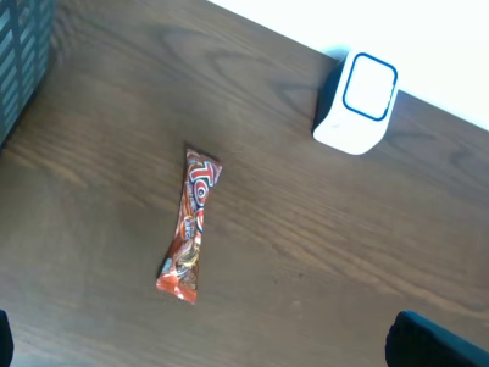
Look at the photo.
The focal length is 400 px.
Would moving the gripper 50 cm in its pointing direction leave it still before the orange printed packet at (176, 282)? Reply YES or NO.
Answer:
NO
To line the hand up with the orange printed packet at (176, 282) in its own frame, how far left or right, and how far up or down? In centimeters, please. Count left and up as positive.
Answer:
[+2.3, -21.9]
